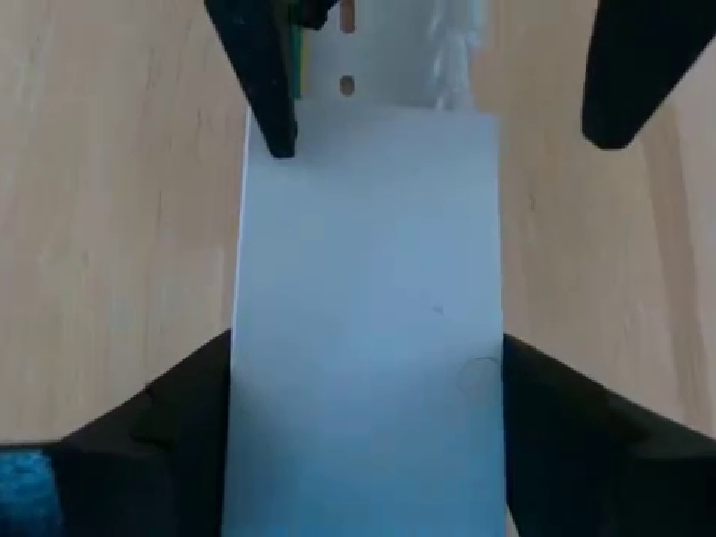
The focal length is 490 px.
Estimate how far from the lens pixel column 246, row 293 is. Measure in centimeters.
8.3 cm or so.
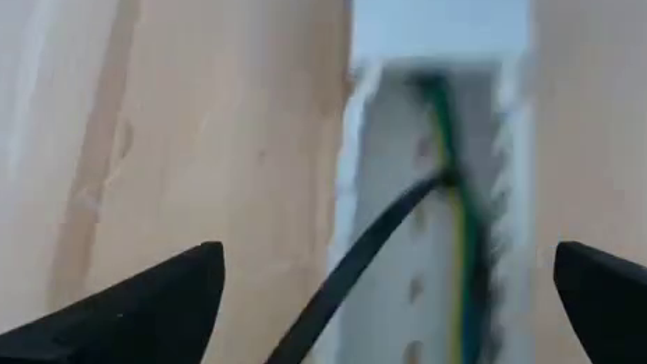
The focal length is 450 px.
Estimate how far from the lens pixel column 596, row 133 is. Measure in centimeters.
15.9 cm or so.
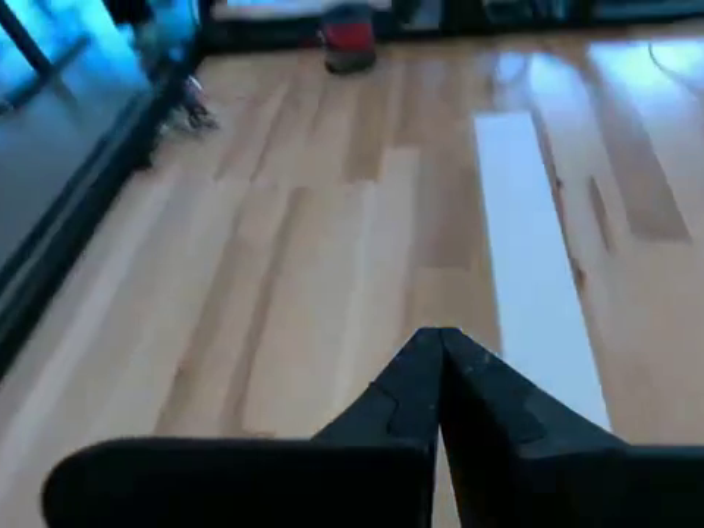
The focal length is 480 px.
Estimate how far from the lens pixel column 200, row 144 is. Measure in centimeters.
54.3 cm or so.
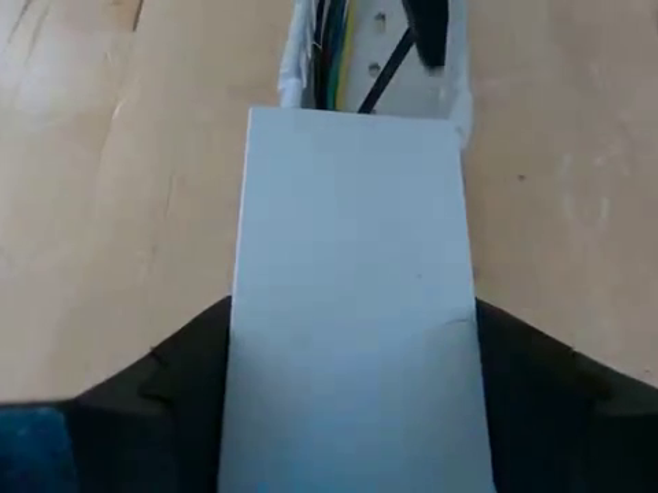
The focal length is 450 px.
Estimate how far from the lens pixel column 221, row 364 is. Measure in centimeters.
8.4 cm or so.
